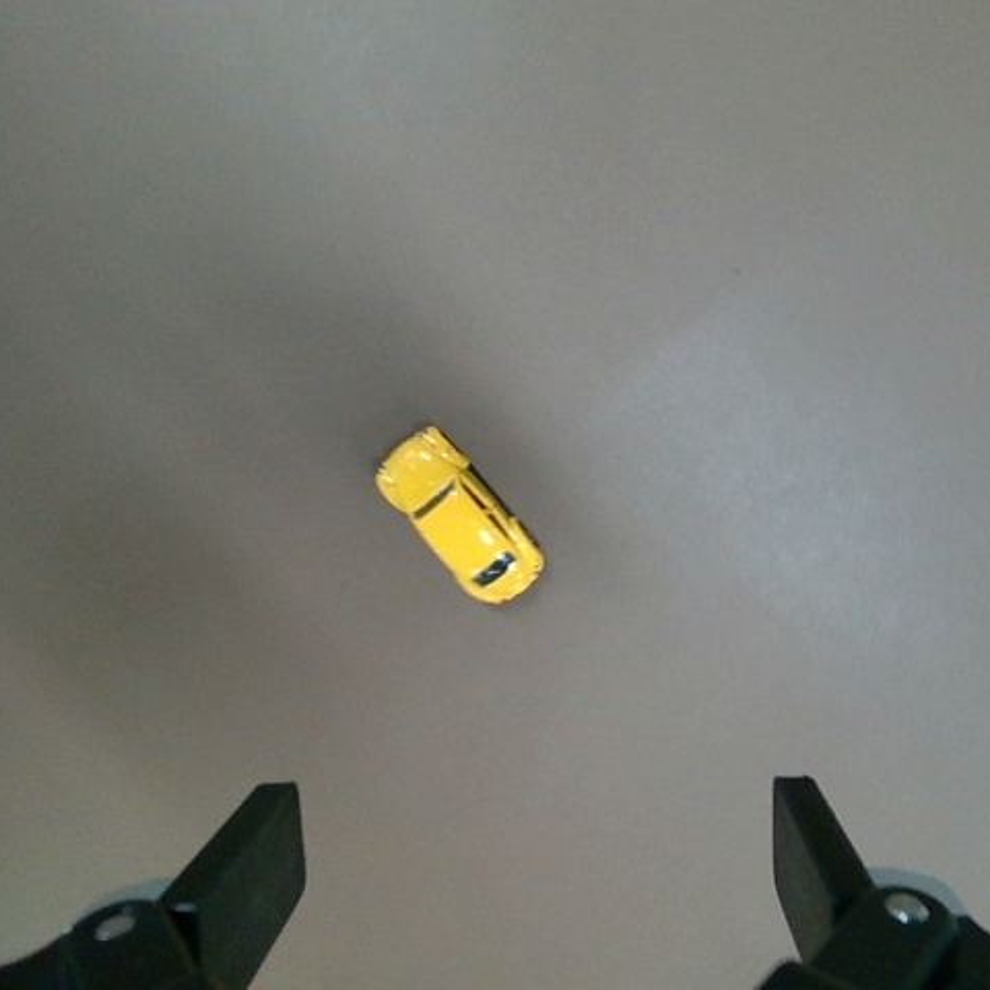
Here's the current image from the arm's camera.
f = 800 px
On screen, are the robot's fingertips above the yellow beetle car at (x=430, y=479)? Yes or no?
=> no
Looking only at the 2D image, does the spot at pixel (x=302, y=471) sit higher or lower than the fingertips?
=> higher
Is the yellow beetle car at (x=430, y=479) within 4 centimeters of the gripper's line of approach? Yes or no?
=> no
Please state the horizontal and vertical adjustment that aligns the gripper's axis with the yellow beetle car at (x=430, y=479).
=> left 7.2 centimeters and up 4.0 centimeters
